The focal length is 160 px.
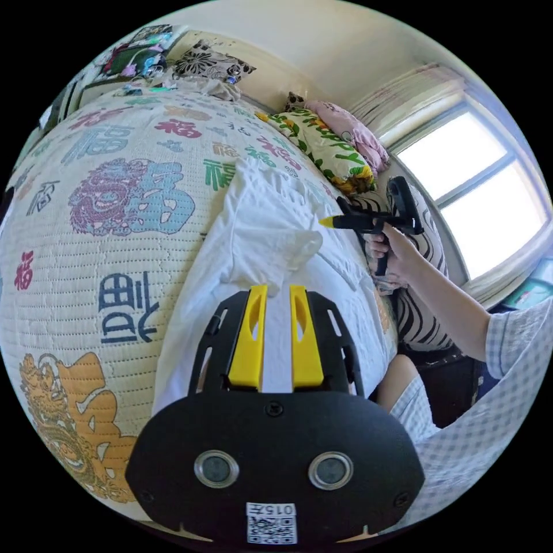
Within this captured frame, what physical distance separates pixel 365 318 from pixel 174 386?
1.385 ft

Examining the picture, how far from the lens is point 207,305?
160 mm

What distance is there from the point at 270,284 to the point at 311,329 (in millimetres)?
148

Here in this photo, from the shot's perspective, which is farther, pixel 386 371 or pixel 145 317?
pixel 386 371

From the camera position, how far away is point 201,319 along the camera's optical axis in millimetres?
151

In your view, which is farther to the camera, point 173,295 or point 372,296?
point 372,296

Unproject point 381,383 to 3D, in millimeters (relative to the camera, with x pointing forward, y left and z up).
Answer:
(421, -344, -345)

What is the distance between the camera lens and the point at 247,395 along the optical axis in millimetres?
50

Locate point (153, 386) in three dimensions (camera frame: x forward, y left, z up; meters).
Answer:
(0.098, 0.112, -0.092)

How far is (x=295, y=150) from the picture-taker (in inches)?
29.75

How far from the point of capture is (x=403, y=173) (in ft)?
3.021

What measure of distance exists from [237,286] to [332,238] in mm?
344

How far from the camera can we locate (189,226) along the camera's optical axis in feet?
0.601

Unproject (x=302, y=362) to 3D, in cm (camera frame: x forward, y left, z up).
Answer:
(6.7, -1.0, -3.6)

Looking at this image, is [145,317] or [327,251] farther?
[327,251]

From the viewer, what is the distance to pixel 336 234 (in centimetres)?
47.6

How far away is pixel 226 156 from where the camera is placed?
29.6cm

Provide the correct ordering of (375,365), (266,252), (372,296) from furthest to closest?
(372,296), (375,365), (266,252)

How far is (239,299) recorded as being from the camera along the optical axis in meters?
0.105

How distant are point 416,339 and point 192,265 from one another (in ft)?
2.504

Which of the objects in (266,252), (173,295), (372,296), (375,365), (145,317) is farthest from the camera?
(372,296)

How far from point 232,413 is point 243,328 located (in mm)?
46

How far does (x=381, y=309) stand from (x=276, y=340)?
0.479 metres
